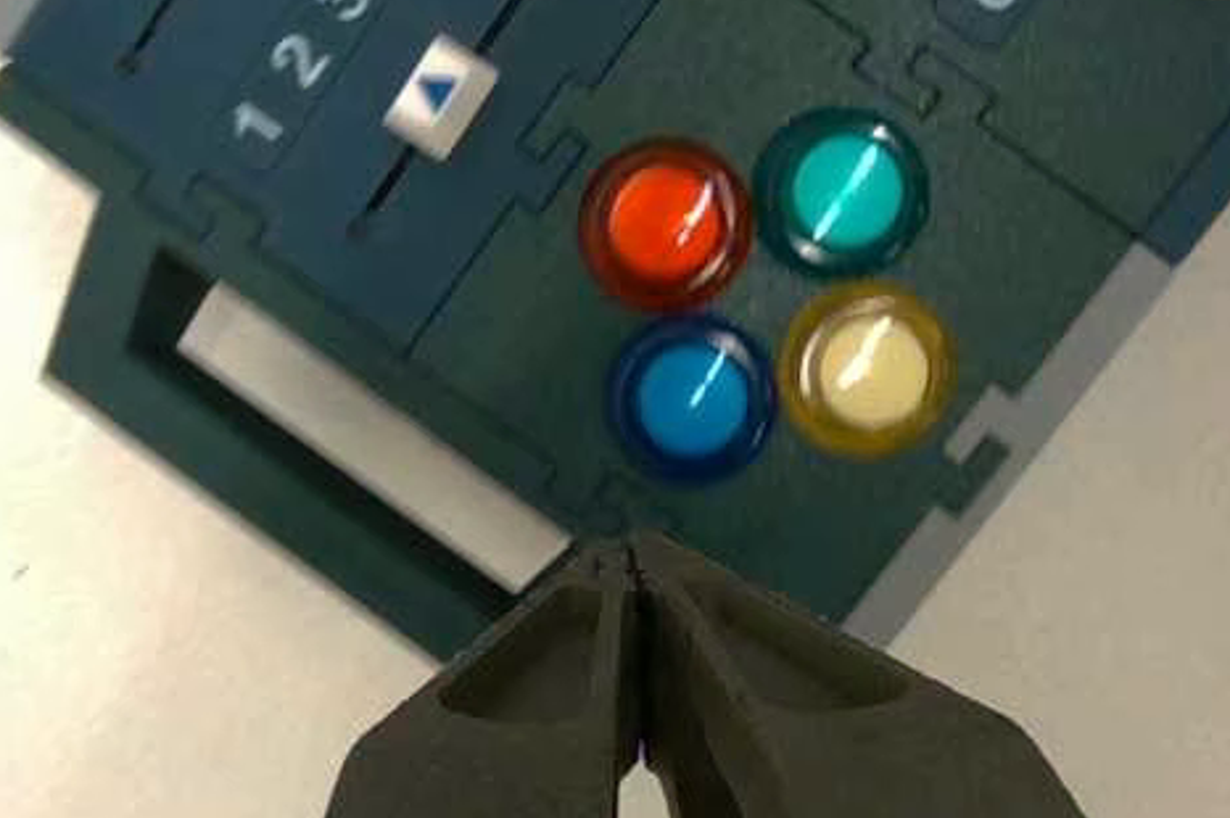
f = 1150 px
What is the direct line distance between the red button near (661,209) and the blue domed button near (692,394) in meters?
0.035
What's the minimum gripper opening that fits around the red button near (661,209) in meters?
0.031
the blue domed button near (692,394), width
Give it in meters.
0.030
